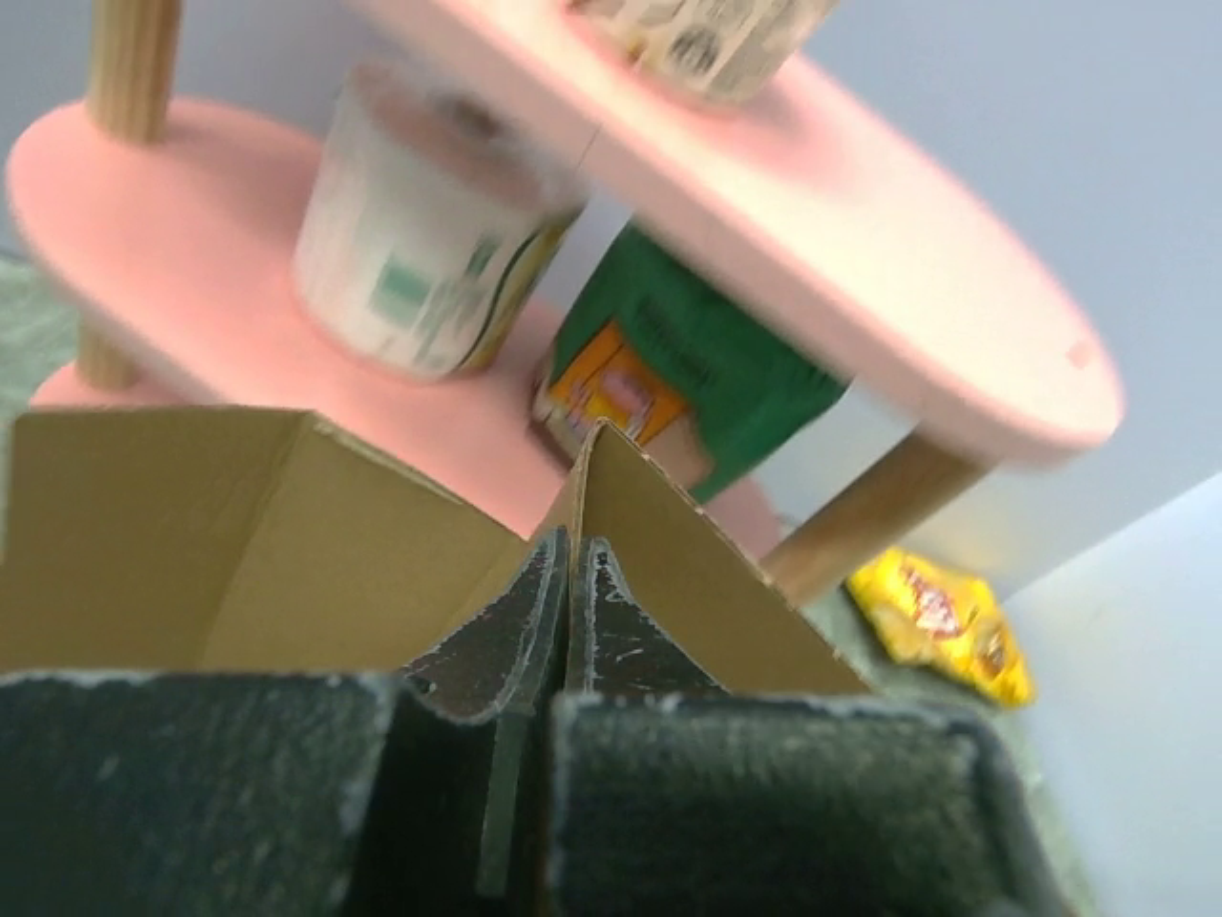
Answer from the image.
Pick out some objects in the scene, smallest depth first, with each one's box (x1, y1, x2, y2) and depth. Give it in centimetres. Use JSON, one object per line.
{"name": "white cylindrical container", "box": [563, 0, 838, 107], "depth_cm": 19.5}
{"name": "pink shelf", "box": [349, 0, 1123, 464], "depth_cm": 20.4}
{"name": "white cylindrical container", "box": [294, 61, 586, 380], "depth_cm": 26.7}
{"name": "green bag", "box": [533, 224, 848, 502], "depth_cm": 28.1}
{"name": "pink shelf", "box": [8, 99, 779, 556], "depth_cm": 30.0}
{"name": "yellow snack bag", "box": [846, 548, 1035, 707], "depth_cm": 70.0}

